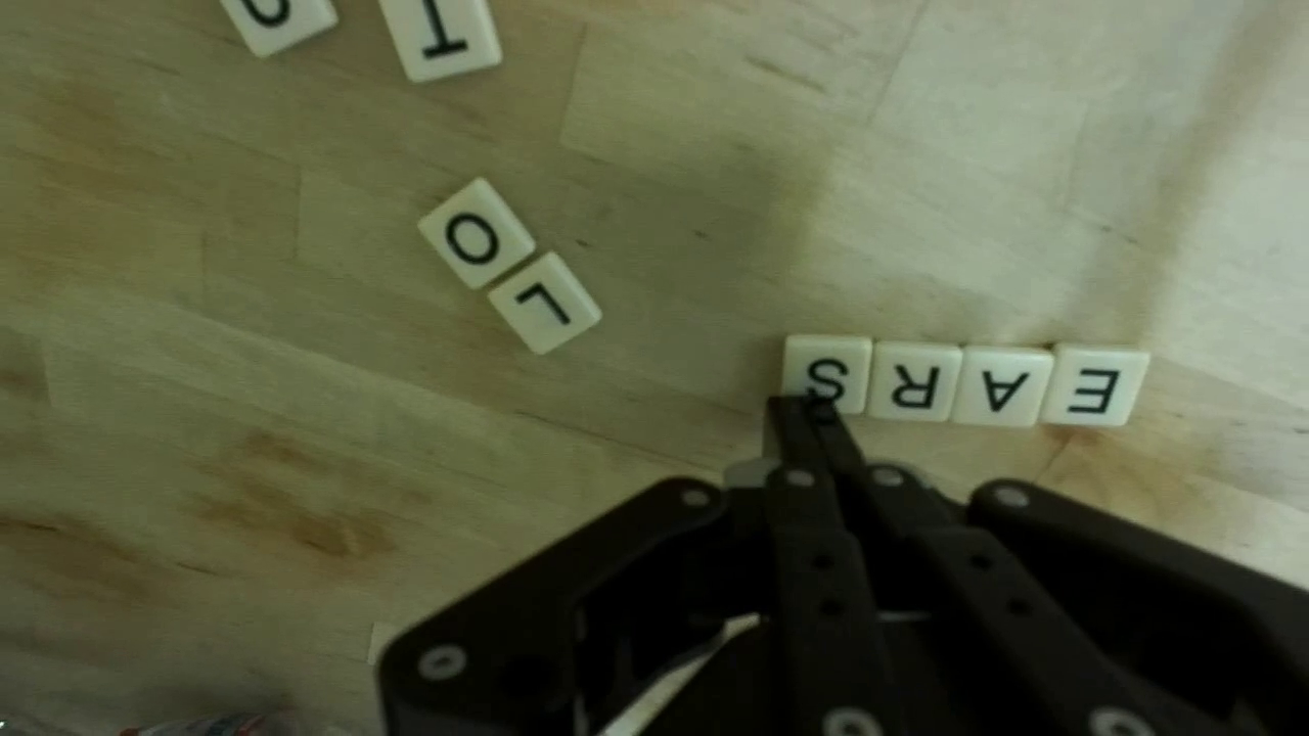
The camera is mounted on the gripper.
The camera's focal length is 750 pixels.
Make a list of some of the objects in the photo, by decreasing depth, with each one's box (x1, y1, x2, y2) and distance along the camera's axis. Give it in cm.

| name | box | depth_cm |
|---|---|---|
| white letter tile | [781, 335, 873, 414] | 16.8 |
| white letter tile | [490, 252, 601, 355] | 16.5 |
| white letter tile | [868, 341, 962, 422] | 16.5 |
| white letter tile | [951, 346, 1054, 427] | 16.3 |
| white letter tile | [1041, 343, 1150, 426] | 16.0 |
| white letter tile | [418, 178, 536, 289] | 15.8 |

